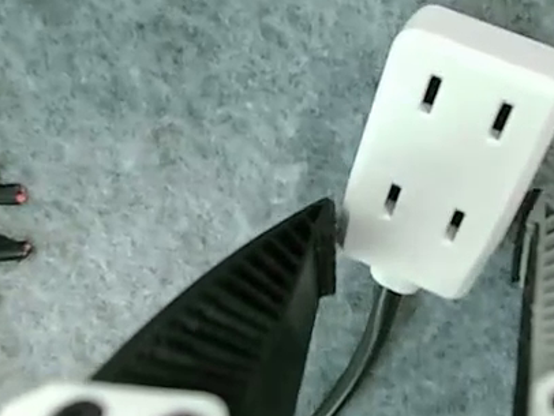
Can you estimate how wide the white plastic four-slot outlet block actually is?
About 3.0 centimetres
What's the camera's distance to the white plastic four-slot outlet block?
About 10.7 centimetres
